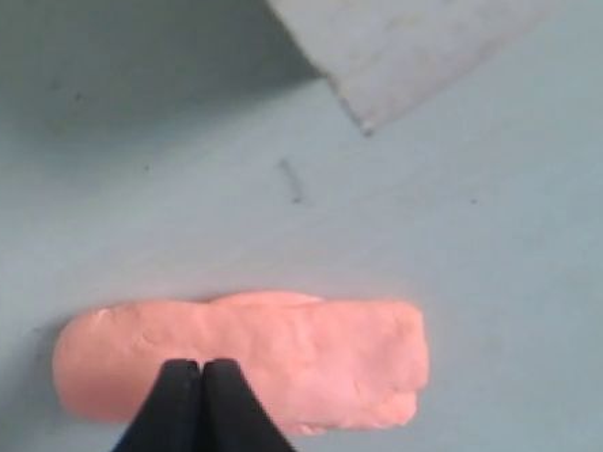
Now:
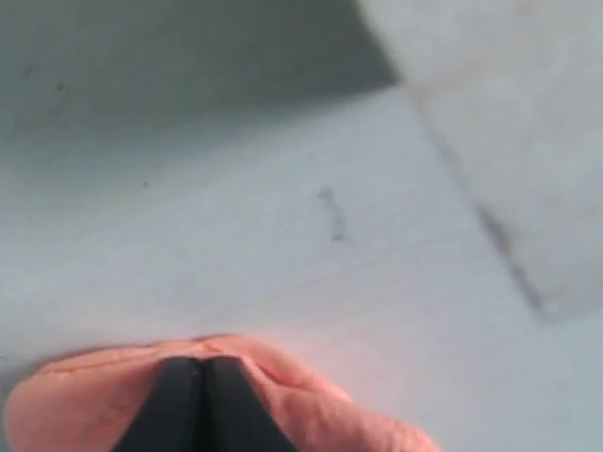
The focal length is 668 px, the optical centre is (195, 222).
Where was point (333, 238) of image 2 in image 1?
[294, 200]
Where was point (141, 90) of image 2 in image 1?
[149, 99]
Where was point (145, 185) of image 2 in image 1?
[156, 169]
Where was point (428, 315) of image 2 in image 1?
[374, 256]
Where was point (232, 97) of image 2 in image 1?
[211, 98]
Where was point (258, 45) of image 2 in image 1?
[225, 60]
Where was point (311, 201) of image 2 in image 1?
[275, 171]
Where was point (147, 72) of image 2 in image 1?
[152, 86]
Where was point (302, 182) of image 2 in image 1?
[266, 157]
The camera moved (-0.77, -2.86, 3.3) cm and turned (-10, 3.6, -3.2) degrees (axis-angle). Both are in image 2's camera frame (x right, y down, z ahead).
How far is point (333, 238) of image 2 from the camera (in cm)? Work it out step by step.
In image 1: (294, 200)
Lens distortion: small
Corrected for the turn = (294, 200) rotated by (10, -3.6, 3.2) degrees = (257, 87)
Parallax in y = 87 - 238 = -151 px
Pixels from centre = 87 - 222 = -135 px
Depth = (focal length * move down - pixels from centre * move ahead) / parallax = (668 * (-2.86) - (-135) * 3.3) / (-151) = (-1910.48 - (-445.5)) / (-151) = -1464.98 / (-151) = 9.7 cm
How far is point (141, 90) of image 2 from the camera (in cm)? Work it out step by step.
In image 1: (149, 99)
Lens distortion: small
Corrected for the turn = (149, 99) rotated by (10, -3.6, 3.2) degrees = (114, -32)
Parallax in y = -32 - 90 = -122 px
Pixels from centre = -32 - 222 = -254 px
Depth = (focal length * move down - pixels from centre * move ahead) / parallax = (668 * (-2.86) - (-254) * 3.3) / (-122) = (-1910.48 - (-838.2)) / (-122) = -1072.28 / (-122) = 8.8 cm
